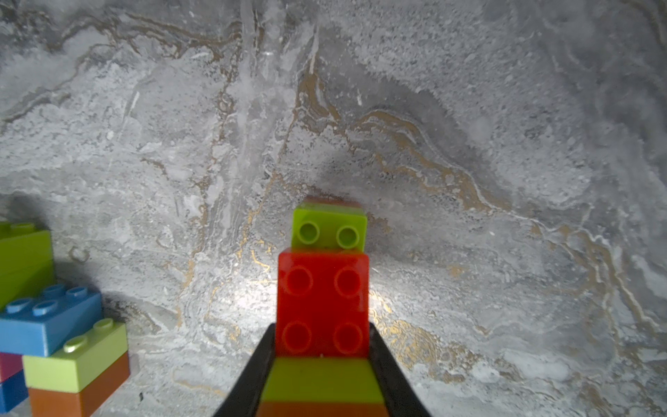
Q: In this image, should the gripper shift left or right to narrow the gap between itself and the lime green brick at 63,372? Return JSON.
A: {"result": "left"}
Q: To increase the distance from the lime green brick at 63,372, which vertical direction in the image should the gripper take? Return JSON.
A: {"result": "up"}
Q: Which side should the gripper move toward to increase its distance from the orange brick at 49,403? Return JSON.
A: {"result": "right"}
